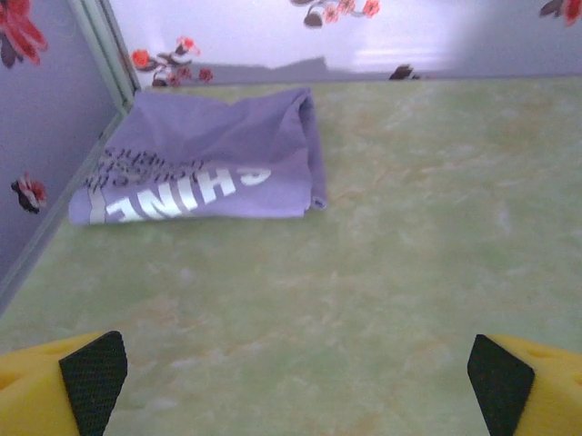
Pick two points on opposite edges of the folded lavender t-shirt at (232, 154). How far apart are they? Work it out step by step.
Physical size: about 21.4 cm
Edge pixels: (100, 159), (321, 151)
Size in pixels = sqrt((321 - 100)^2 + (159 - 151)^2) = 221 px
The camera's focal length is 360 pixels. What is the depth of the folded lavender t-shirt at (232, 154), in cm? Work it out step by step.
Depth = focal length * physical size / size in pixels = 360 * 21.4 / 221 = 34.9 cm
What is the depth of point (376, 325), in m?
0.243
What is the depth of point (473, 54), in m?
0.483
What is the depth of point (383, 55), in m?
0.490
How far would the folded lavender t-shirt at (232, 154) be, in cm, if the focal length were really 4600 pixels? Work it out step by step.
Depth = focal length * physical size / size in pixels = 4600 * 21.4 / 221 = 445.4 cm
